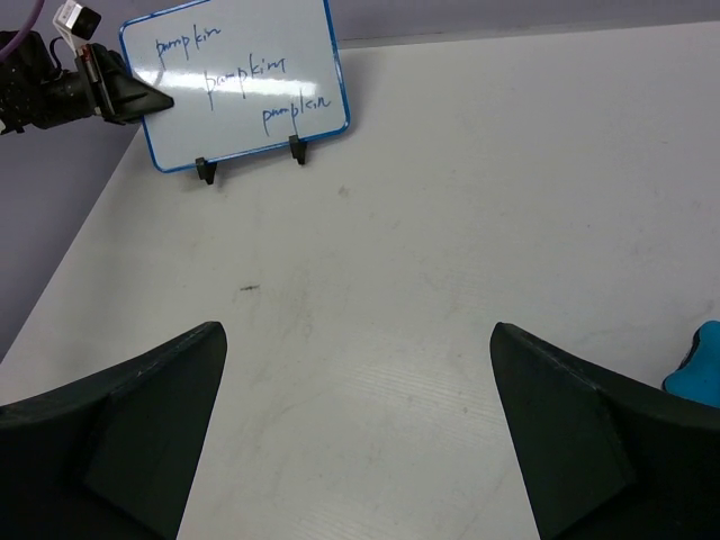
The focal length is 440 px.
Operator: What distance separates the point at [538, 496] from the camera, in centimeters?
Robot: I'd say 10.9 cm.
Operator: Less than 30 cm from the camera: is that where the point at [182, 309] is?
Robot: No.
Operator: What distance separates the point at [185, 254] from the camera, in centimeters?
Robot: Estimated at 62.5 cm.
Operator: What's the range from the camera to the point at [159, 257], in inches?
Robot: I'd say 25.3 in.
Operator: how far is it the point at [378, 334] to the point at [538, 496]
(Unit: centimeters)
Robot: I get 35.5 cm.
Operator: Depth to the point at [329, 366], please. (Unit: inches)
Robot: It's 18.5 in away.
